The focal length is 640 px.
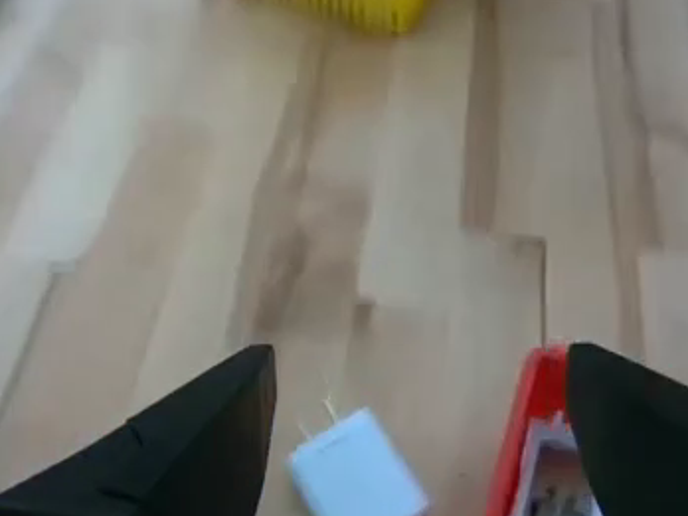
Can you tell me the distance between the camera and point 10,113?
0.361 metres

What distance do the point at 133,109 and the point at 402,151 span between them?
0.500 ft

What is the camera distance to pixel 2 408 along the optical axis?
27.5cm

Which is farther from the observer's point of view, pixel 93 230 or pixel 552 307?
pixel 93 230

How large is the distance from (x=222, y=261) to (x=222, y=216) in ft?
0.087

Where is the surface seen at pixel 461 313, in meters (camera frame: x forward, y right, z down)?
(0.290, 0.054, 0.025)

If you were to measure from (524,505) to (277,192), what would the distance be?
7.37 inches

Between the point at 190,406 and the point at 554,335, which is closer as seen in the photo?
the point at 190,406

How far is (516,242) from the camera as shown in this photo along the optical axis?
30.8 centimetres

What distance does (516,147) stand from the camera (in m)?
0.338

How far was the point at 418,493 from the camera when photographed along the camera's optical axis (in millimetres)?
227

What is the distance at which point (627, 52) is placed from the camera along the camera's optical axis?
14.59 inches

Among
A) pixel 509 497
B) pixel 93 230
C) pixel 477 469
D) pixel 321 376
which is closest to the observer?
pixel 509 497

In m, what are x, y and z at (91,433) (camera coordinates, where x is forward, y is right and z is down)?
(0.269, -0.104, 0.073)

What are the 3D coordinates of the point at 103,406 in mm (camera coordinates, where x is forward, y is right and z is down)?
(274, -102, 63)

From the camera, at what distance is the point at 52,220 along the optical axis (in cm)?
32.4

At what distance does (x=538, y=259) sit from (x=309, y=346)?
0.381 ft

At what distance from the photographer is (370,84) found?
365 millimetres

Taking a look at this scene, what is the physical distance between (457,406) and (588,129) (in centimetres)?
17.3

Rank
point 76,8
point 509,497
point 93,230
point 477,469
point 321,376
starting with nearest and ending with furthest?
point 509,497, point 477,469, point 321,376, point 93,230, point 76,8

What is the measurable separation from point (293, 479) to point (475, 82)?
0.792 feet

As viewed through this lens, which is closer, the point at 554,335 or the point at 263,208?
the point at 554,335

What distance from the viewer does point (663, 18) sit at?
15.12 inches
